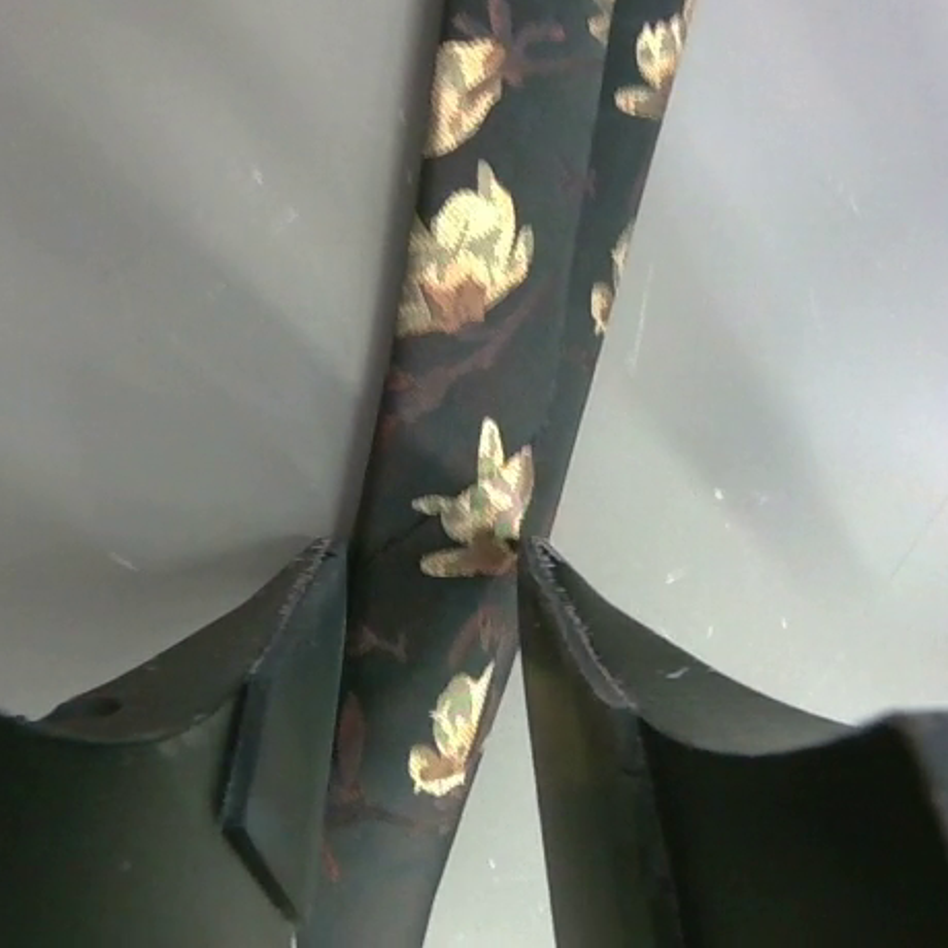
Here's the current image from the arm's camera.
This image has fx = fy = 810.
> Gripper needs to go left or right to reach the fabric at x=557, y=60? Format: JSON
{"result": "right"}
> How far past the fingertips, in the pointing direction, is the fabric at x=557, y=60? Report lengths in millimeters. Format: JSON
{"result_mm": 66}
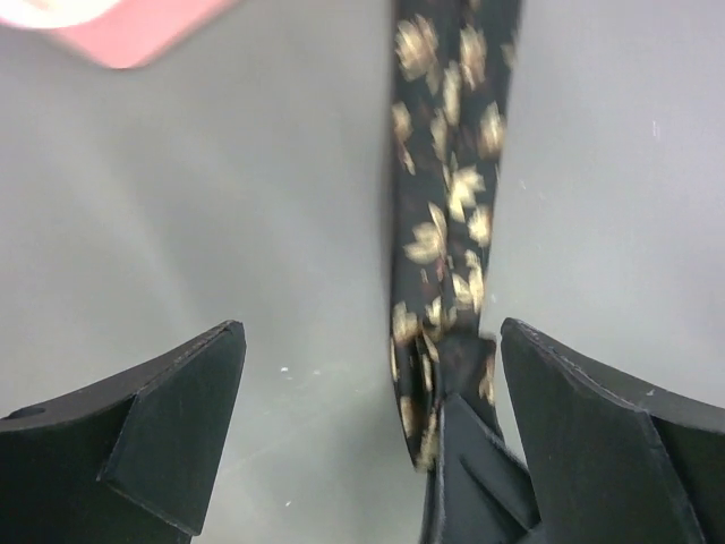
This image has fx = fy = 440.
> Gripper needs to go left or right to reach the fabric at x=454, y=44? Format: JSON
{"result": "right"}
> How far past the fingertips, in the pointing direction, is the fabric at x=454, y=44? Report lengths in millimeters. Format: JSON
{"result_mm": 211}
